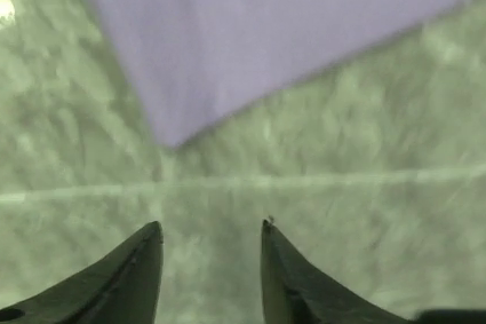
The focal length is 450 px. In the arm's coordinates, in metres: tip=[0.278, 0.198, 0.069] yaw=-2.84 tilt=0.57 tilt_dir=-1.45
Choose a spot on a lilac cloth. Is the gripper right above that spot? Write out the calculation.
Lilac cloth: pixel (224, 2)
Going straight down, the gripper lands at: (200, 178)
Offset right in the picture ≈ 0.011 m
Offset up in the picture ≈ 0.075 m
Picture right, in the arm's axes = (cos(yaw), sin(yaw)) = (cos(-2.84), sin(-2.84)) = (-0.955, -0.297)
Picture up, in the arm's axes = (-sin(yaw), cos(yaw)) = (0.297, -0.955)
Move = offset right × picture right + offset up × picture up = 0.011 × (-0.955, -0.297) + 0.075 × (0.297, -0.955) = (0.012, -0.075) m
New position = tip + move = (0.278, 0.198) + (0.012, -0.075) = (0.290, 0.123) m
Distance to move = √(0.012² + (-0.075)²) = 0.076 m
Lined up (within 0.02 m)? 0.076 ≥ 0.02, so no
